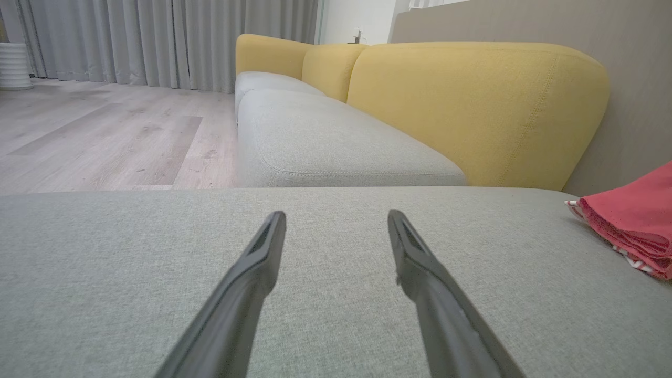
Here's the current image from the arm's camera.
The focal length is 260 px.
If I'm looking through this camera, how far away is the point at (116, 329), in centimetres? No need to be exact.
14 cm
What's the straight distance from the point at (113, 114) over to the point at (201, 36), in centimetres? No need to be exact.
168 cm
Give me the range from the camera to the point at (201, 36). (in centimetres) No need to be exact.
282 cm
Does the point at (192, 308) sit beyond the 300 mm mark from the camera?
no
